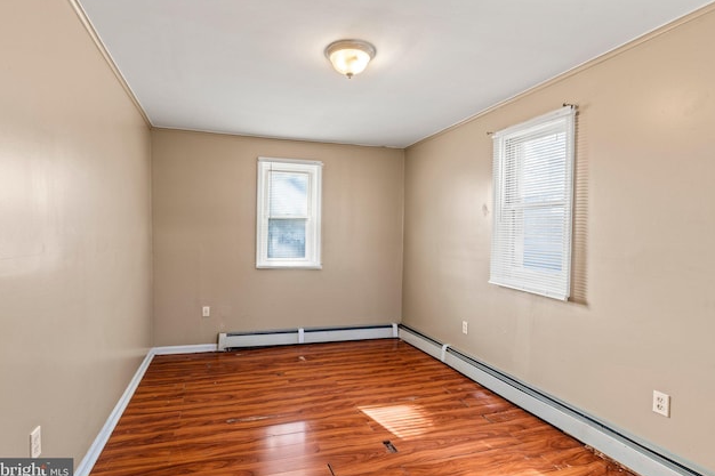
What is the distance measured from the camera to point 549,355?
113 inches

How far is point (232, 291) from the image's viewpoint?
4.54 meters

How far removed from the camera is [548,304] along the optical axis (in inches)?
114

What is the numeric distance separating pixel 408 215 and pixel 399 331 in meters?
1.49

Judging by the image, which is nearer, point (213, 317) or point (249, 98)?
point (249, 98)

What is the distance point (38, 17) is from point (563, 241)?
305 centimetres

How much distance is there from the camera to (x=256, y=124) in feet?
13.5

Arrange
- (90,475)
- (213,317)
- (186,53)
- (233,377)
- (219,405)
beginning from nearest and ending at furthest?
(90,475) < (186,53) < (219,405) < (233,377) < (213,317)

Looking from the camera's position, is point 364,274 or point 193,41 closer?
point 193,41

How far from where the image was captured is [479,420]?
9.30ft

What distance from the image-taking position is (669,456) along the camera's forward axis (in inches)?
81.6

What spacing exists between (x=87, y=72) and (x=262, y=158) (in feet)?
8.10

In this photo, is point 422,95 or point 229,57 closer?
point 229,57

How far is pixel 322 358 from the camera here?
4.20 metres

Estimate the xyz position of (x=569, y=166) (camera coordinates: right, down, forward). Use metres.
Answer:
(1.44, -0.49, 2.71)

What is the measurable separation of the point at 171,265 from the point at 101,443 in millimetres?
2216

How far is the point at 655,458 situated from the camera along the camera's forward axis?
82.9 inches

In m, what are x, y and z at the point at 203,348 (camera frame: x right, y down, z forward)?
(-1.70, 1.23, 4.42)

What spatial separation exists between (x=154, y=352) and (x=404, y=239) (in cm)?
316

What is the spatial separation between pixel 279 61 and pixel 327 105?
2.98ft

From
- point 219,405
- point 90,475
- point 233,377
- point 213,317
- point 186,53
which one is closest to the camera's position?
point 90,475

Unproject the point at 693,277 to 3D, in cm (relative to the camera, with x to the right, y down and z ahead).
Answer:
(170, 20, 200)

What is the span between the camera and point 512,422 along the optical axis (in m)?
2.80
